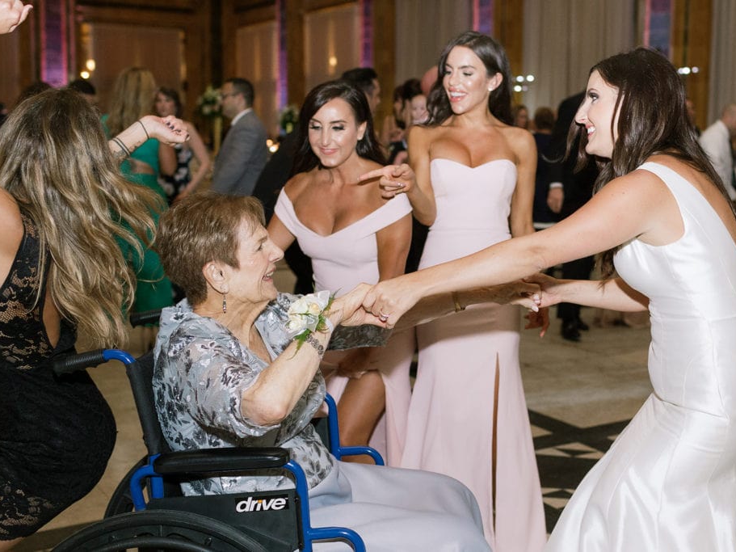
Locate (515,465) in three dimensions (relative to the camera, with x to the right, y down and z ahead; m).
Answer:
(0.47, 0.60, 3.02)

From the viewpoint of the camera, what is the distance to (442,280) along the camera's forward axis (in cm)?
191

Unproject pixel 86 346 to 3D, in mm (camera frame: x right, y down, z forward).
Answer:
(-642, 161, 2158)

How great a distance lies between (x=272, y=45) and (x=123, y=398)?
16285mm

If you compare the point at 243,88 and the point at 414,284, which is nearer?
the point at 414,284

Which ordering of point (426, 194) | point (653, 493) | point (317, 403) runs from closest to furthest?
point (653, 493)
point (317, 403)
point (426, 194)

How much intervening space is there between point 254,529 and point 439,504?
489 millimetres

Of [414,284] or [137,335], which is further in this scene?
[137,335]

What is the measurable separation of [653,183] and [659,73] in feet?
0.82

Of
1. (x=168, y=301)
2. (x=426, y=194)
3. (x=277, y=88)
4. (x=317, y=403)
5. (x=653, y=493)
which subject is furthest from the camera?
(x=277, y=88)

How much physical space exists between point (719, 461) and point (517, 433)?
1.26 metres

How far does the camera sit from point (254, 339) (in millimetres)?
2229

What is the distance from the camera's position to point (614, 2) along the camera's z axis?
1216 cm

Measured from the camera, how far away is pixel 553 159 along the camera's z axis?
18.3 feet

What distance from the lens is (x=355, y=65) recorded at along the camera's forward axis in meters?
17.7

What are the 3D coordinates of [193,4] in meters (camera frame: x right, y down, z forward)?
(-3.87, -6.03, 20.98)

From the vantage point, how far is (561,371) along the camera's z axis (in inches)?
212

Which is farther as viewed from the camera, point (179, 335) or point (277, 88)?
point (277, 88)

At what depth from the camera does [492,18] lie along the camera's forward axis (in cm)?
1412

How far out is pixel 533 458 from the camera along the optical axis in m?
3.07

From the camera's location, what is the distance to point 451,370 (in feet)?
10.2

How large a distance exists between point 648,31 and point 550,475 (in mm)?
9415

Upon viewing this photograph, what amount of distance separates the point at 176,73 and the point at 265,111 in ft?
7.51
